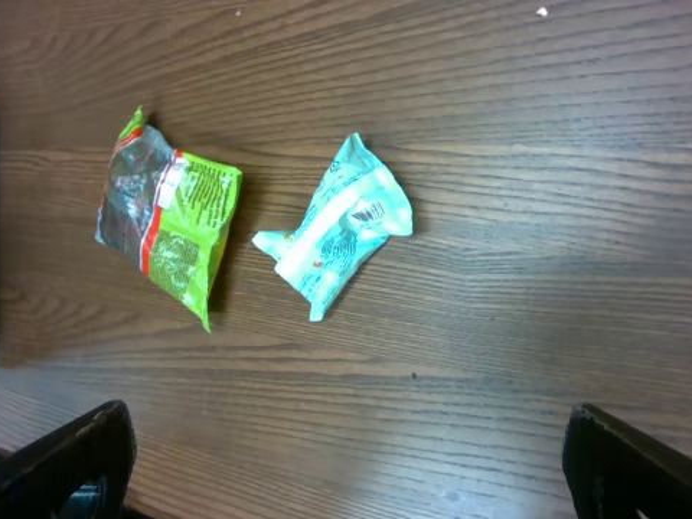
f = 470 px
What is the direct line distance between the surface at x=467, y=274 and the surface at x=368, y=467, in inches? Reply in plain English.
A straight line from the surface at x=467, y=274 to the surface at x=368, y=467 would be 6.9 inches long.
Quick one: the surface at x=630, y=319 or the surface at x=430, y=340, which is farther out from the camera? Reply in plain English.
For the surface at x=430, y=340 versus the surface at x=630, y=319, the deeper object is the surface at x=430, y=340.
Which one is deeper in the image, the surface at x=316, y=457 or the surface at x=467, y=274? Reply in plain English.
Ranking the surface at x=467, y=274 and the surface at x=316, y=457 by depth, the farther comes out as the surface at x=316, y=457.
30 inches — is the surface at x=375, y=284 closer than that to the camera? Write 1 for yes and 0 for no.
1
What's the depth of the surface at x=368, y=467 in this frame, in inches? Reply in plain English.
From the look of it, the surface at x=368, y=467 is 14.7 inches from the camera.
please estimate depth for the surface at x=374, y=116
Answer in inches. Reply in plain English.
The camera sees the surface at x=374, y=116 at a depth of 14.1 inches.
